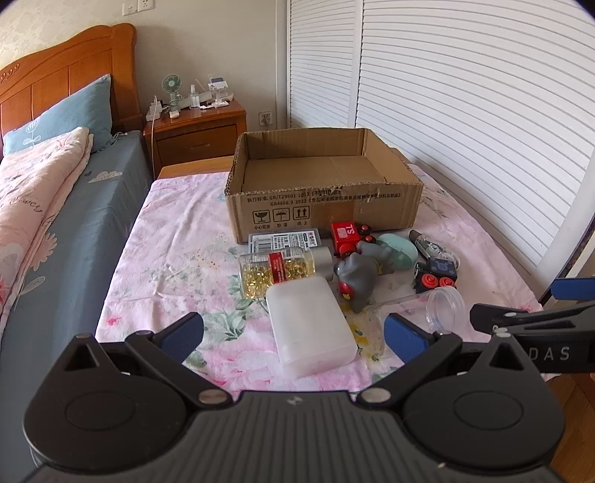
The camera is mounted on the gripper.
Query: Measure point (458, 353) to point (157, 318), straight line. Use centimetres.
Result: 28.4 centimetres or so.
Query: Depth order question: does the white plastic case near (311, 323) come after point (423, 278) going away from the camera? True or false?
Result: False.
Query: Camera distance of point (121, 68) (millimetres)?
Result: Looks like 910 millimetres.
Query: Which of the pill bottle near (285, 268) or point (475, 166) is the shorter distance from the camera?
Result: The pill bottle near (285, 268), it seems.
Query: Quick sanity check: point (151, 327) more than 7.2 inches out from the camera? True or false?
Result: True.
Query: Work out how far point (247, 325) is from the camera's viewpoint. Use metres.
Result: 0.269 metres.
